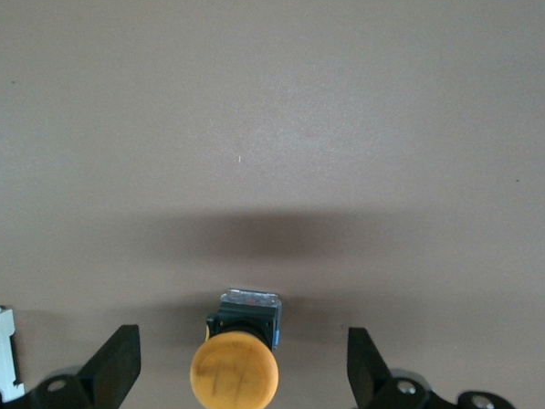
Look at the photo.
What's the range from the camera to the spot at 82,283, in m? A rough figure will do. 0.23 m.
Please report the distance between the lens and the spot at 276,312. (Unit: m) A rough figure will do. 0.21 m.
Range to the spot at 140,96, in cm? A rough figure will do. 22 cm.
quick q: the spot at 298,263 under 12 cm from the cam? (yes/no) No.
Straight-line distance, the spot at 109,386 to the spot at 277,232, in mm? 128 mm.
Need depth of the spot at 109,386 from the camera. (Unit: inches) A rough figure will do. 5 in.
